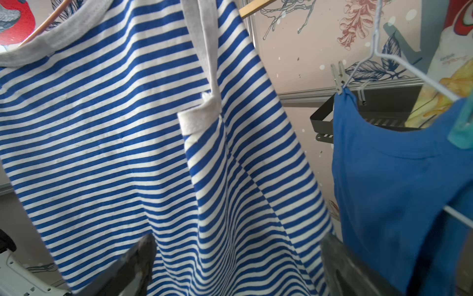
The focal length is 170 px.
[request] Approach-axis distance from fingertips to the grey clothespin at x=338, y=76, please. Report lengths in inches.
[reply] 10.8in
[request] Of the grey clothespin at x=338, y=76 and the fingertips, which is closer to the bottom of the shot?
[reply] the fingertips
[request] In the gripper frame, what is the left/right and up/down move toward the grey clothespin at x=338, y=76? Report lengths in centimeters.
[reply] right 18.8cm, up 5.8cm
